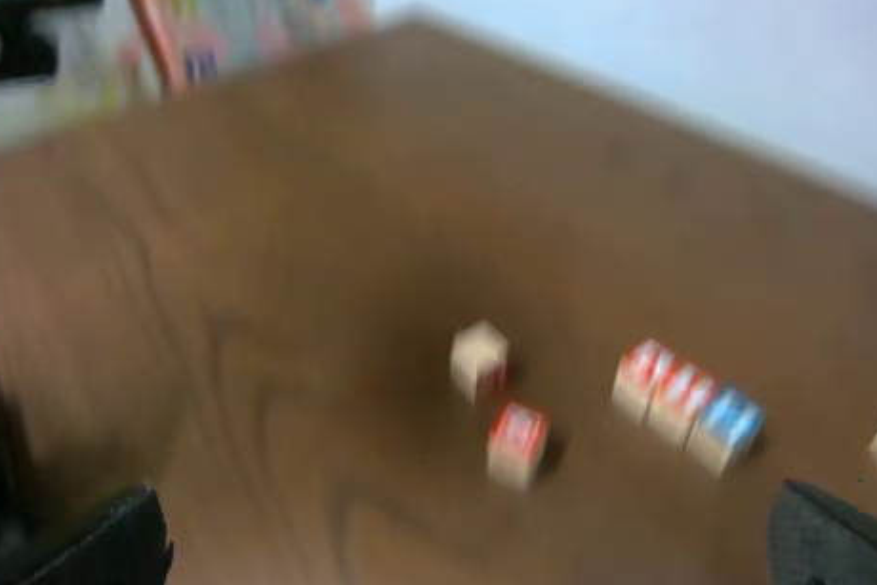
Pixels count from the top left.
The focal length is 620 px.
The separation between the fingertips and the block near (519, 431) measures 30.2cm.
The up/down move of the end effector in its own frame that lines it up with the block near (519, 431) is 16.4cm down.
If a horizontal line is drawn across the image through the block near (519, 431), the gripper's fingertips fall below it.
